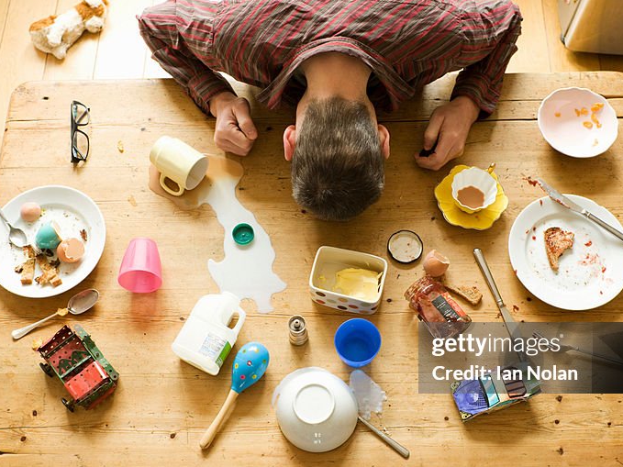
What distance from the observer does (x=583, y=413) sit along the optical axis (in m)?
1.12

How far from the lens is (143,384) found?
1181 millimetres

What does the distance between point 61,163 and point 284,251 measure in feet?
1.82

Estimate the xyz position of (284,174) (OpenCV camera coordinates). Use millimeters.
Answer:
(-59, -131, 1369)

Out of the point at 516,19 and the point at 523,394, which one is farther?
the point at 516,19

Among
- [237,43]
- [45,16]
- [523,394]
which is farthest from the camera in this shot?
[45,16]

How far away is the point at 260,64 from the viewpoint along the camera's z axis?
4.45 feet

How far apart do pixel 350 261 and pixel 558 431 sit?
1.69 feet

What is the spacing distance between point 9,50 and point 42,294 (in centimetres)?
153

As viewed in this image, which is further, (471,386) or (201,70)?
(201,70)

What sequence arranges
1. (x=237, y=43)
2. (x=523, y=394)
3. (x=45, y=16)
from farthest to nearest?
(x=45, y=16) → (x=237, y=43) → (x=523, y=394)

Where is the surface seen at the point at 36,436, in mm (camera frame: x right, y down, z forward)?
(-519, 383, 1146)

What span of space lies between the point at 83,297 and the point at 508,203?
0.92m

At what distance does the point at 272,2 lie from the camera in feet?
4.37

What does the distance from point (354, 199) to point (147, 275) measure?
45cm

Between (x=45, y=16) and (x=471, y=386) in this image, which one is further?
(x=45, y=16)

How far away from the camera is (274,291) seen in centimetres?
126

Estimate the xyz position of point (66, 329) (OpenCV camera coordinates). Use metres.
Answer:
(-0.48, 0.19, 1.20)

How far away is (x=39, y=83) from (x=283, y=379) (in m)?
0.93

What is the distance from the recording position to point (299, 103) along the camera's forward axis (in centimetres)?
133

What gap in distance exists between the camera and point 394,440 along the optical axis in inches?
43.8

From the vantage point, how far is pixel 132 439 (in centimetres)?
113

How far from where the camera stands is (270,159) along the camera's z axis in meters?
1.39
